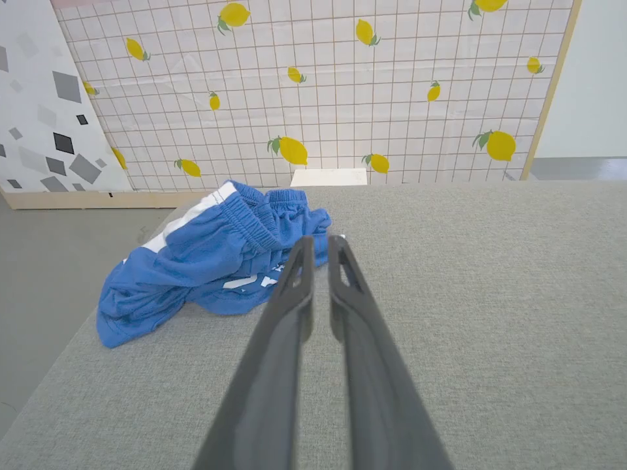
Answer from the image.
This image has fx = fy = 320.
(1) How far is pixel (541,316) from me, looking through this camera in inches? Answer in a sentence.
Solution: Pixel (541,316) lies at roughly 10.3 inches from the camera.
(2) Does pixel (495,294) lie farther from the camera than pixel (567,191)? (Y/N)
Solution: N
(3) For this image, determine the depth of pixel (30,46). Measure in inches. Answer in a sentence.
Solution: In this image, the depth of pixel (30,46) is roughly 32.0 inches.
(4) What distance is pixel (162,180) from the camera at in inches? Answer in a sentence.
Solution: Pixel (162,180) is at a depth of 41.8 inches.
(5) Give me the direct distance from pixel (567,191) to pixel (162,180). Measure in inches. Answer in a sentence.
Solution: The distance separating pixel (567,191) and pixel (162,180) is roughly 41.8 inches.
